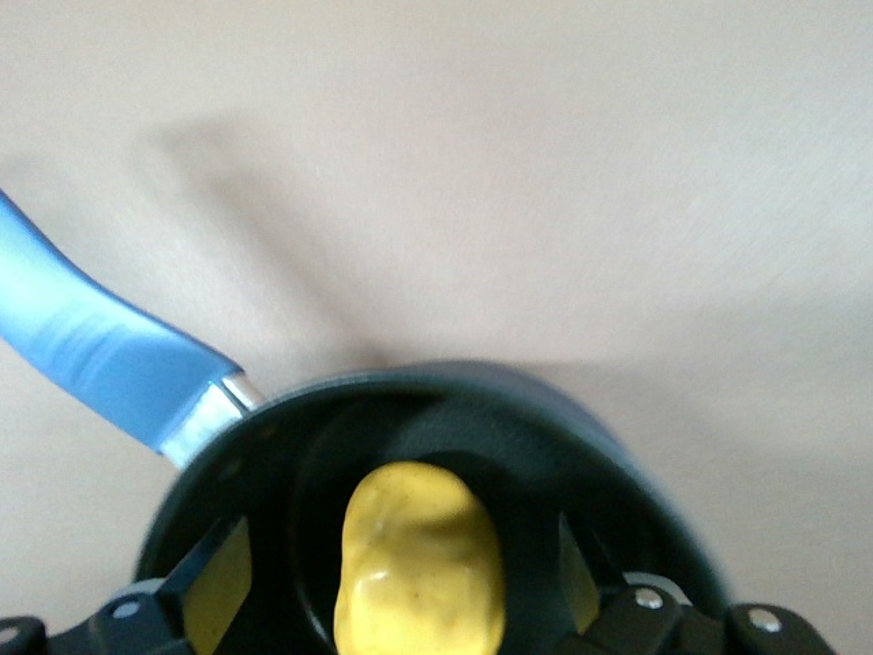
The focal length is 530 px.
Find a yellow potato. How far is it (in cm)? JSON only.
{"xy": [423, 592], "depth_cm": 15.8}
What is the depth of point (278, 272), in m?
0.23
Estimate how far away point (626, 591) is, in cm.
10.7
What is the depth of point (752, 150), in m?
0.18
